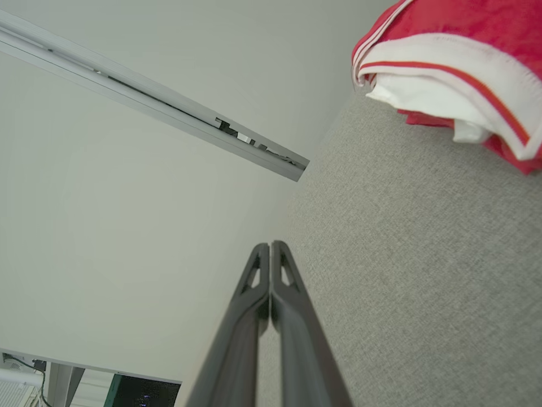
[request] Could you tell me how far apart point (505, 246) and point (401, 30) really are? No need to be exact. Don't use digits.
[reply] fourteen centimetres
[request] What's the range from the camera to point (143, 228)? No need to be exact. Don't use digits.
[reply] seventy-three centimetres
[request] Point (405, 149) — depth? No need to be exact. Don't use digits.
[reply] twenty-two centimetres
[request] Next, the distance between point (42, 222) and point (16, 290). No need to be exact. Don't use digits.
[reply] twenty-five centimetres
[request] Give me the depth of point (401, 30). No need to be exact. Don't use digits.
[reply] seventeen centimetres
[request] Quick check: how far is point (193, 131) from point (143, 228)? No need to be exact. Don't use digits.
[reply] twenty-nine centimetres
